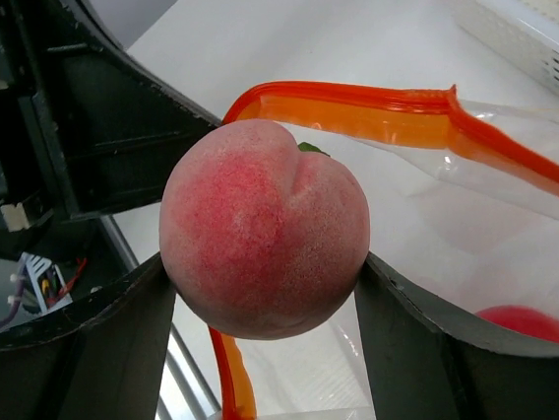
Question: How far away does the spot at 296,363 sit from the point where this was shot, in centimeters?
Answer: 31.9

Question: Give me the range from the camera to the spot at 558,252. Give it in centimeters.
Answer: 27.6

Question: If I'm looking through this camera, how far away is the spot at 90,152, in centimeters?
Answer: 14.6

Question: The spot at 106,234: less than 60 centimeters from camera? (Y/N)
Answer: Y.

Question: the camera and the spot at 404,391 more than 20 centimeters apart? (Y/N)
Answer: N.

